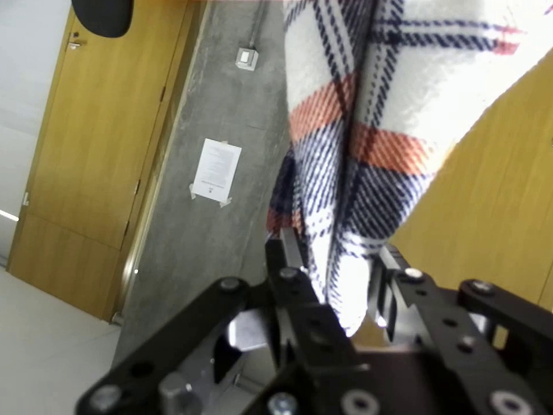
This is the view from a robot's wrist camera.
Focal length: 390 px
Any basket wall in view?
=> Nope
Give the pixel coordinates of a wall. If something is missing from the image, reply "NOT_FOUND".
=> [209, 242]
